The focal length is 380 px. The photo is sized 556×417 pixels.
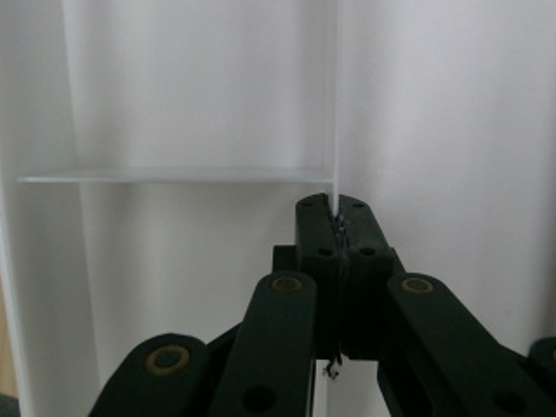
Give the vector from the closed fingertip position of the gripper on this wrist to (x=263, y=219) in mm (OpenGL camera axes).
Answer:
(-22, 2, -68)

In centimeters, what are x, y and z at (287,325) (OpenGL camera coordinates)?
(0.2, -2.0, -6.5)

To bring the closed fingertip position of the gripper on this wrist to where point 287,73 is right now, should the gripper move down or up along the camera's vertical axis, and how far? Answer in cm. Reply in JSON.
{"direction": "up", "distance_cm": 7.0}

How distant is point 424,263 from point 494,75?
9.2cm

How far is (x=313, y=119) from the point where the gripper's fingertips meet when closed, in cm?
8.0

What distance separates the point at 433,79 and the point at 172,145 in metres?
0.12

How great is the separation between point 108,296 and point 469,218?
18.2 cm

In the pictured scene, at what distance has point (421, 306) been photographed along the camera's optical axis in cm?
7.0

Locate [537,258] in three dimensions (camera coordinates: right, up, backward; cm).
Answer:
(12.6, -2.4, -17.5)

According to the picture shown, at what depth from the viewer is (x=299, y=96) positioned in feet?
0.57

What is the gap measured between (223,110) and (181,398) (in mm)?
146

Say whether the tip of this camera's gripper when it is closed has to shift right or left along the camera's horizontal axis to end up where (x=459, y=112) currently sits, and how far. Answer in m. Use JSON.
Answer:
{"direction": "right", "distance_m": 0.068}

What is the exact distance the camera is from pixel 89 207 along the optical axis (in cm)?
18.7

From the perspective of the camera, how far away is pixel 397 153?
0.570ft

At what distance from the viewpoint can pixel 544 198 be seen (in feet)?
0.56

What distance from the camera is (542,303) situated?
0.18 meters

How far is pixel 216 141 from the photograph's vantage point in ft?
0.59

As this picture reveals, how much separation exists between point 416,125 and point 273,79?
7.0cm

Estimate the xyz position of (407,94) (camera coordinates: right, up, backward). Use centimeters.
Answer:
(6.0, 5.2, -17.0)

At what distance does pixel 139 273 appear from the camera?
0.624 feet

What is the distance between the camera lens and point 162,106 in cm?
18.1

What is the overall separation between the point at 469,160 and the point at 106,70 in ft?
0.58
